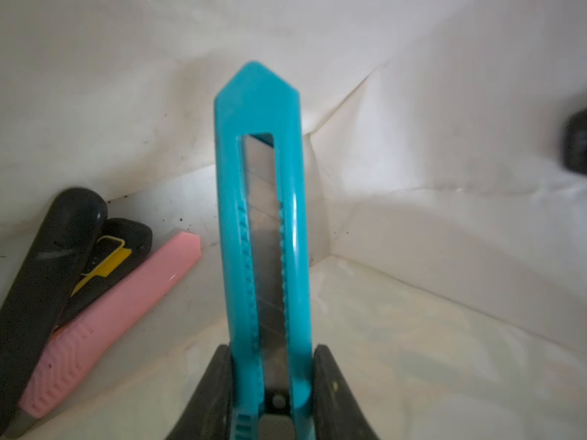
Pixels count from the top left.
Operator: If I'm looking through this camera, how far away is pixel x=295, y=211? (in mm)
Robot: about 68 millimeters
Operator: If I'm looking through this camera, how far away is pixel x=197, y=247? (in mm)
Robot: about 186 millimeters
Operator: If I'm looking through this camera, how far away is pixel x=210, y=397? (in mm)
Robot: about 66 millimeters
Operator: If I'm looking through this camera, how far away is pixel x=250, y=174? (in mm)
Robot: about 69 millimeters
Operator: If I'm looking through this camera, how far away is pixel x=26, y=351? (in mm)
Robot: about 126 millimeters
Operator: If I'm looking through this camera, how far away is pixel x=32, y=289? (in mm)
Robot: about 125 millimeters
